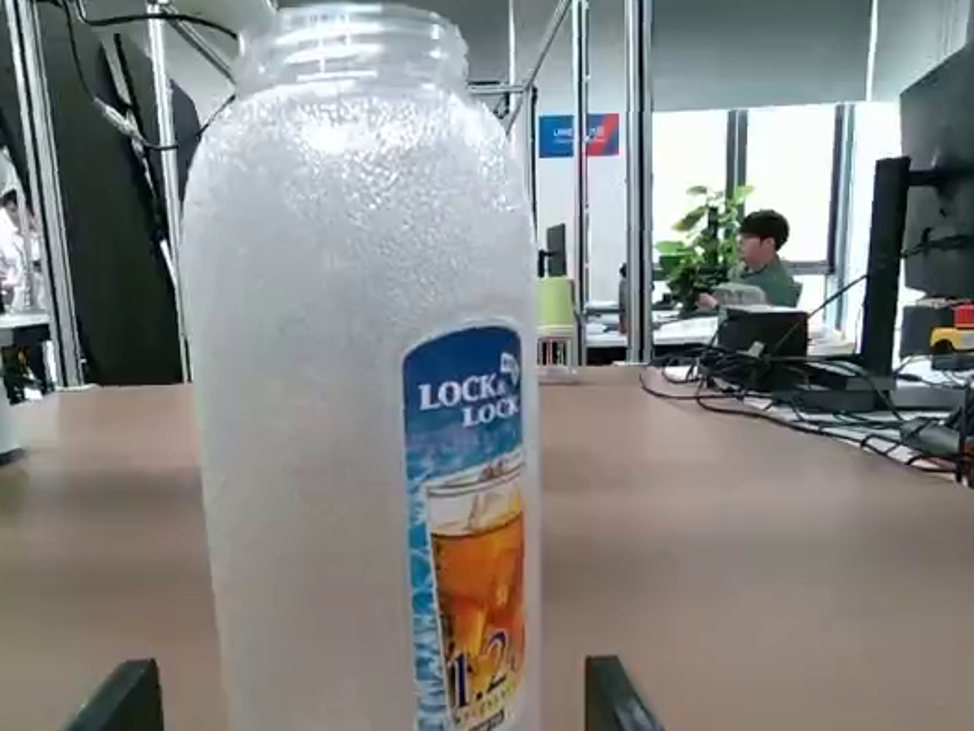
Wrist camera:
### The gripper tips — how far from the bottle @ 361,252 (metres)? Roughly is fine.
0.09

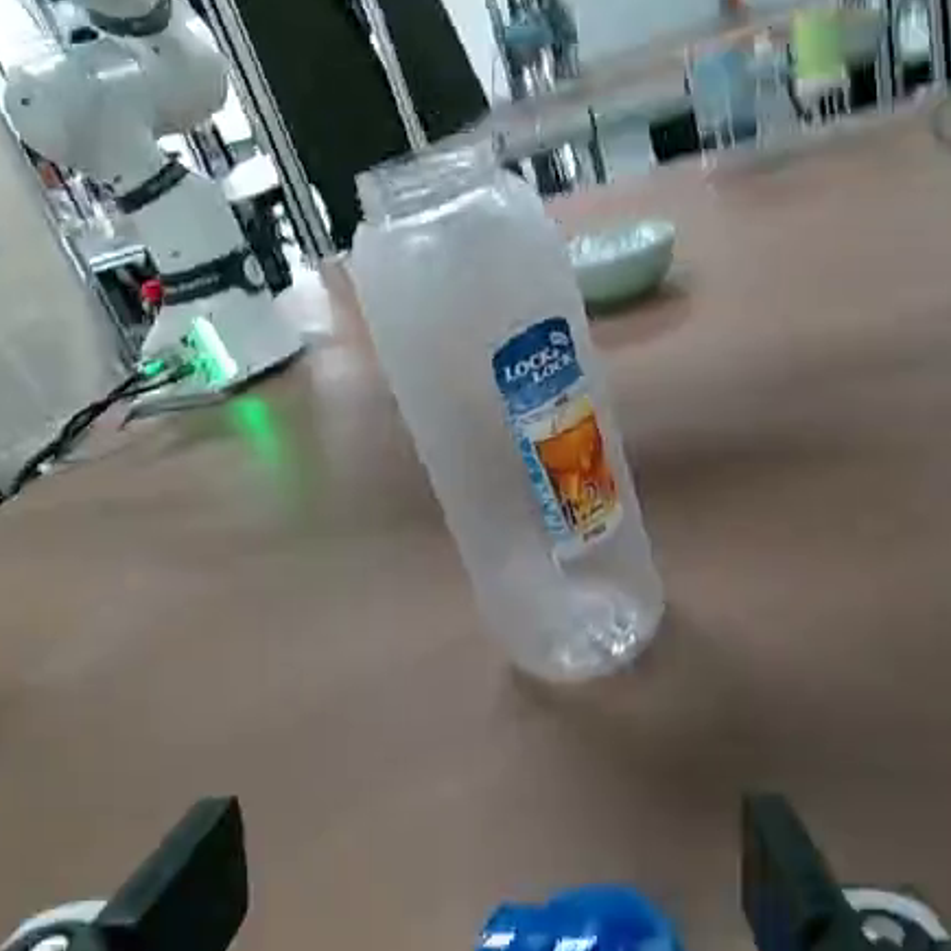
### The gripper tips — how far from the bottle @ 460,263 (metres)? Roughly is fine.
0.22

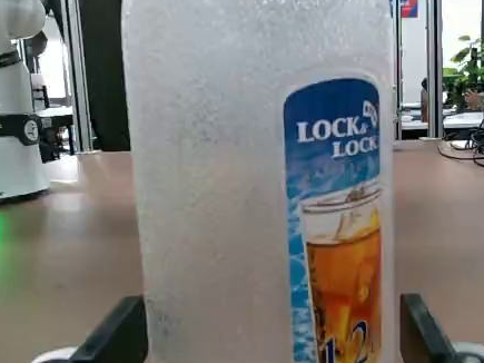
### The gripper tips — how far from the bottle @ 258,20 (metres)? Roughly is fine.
0.10

